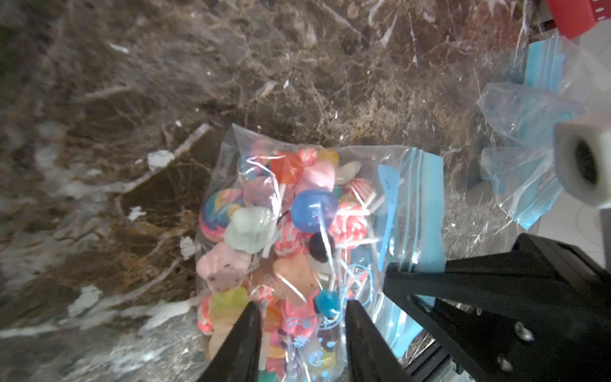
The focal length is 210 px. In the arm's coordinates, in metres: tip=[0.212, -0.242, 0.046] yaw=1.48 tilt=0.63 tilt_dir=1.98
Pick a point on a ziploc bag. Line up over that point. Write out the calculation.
Ziploc bag: at (304, 212)
Where the gripper would land: (296, 305)
Gap right in the picture ≈ 0.005 m
Gap up in the picture ≈ 0.041 m
Picture right, in the arm's axes = (cos(yaw), sin(yaw)) = (cos(1.48), sin(1.48)) = (0.091, 0.996)
Picture up, in the arm's axes = (-sin(yaw), cos(yaw)) = (-0.996, 0.091)
Move = gap right * picture right + gap up * picture up = 0.005 * (0.091, 0.996) + 0.041 * (-0.996, 0.091) = (-0.040, 0.009) m
Goal = tip + move = (0.212, -0.242) + (-0.040, 0.009) = (0.172, -0.233) m
Distance to move = sqrt((-0.040)^2 + 0.009^2) = 0.041 m
Lined up before the move (within 0.02 m)? 0.041 >= 0.02, so no
